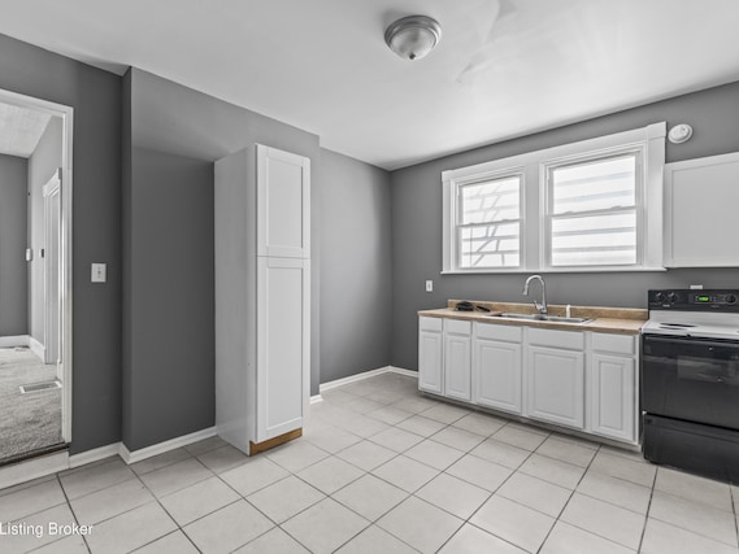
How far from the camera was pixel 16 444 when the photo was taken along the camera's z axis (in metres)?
2.32

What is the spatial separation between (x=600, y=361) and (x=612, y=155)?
5.84 feet

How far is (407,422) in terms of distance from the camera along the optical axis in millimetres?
3156

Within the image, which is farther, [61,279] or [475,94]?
[475,94]

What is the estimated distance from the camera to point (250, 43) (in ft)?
7.37

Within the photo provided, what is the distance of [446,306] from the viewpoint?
4.34 meters

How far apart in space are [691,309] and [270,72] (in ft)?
11.3

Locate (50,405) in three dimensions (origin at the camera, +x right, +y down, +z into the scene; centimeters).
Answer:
(-263, 106, 298)

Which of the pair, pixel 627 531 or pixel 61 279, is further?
pixel 61 279

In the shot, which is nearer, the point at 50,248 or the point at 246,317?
the point at 246,317

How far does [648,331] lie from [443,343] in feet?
5.32

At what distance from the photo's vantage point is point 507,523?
6.10 ft

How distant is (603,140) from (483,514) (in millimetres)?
3063

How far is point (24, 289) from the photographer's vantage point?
5.27 metres

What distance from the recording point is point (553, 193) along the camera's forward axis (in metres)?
3.57

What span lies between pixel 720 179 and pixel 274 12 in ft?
9.99

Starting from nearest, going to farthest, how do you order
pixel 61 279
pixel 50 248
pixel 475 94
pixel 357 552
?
1. pixel 357 552
2. pixel 61 279
3. pixel 475 94
4. pixel 50 248

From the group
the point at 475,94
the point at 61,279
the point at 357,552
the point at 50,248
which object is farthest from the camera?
the point at 50,248

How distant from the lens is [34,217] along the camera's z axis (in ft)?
16.1

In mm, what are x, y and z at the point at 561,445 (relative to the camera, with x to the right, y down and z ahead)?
(1410, 1241, 2748)

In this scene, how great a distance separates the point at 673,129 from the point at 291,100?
297 centimetres

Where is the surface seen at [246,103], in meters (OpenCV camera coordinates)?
(-1.02, -1.43, 3.02)

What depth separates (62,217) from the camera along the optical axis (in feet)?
7.81
